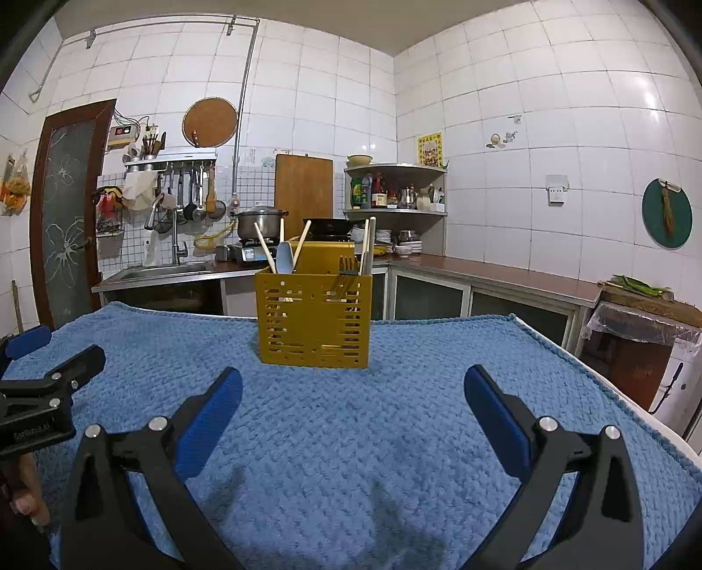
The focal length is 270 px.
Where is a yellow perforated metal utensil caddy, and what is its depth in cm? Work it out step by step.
Pixel: (313, 319)
Endpoints: (257, 315), (369, 322)
Apparent size = √((369 - 257)² + (322 - 315)²) = 112 px
Actual size ≈ 14.9 cm
Distance = focal length × actual size / apparent size = 270 × 14.9 / 112 = 35.9 cm
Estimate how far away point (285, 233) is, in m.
1.725
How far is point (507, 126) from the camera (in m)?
1.268
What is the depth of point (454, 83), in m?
1.489
